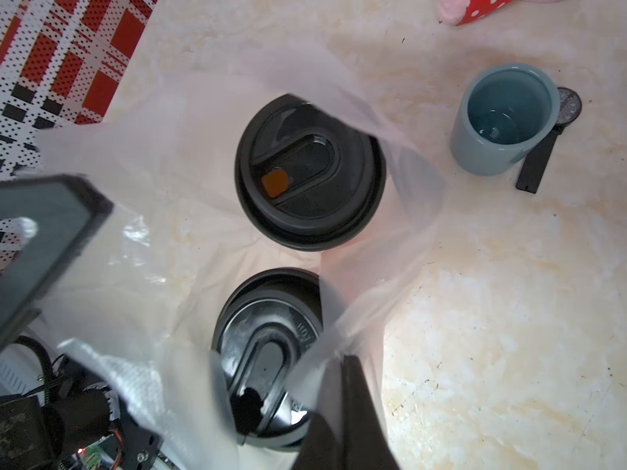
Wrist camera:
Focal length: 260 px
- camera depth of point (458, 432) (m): 0.26
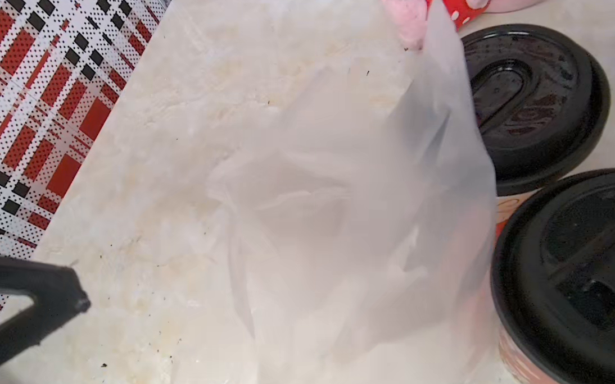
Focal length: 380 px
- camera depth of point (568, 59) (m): 0.19
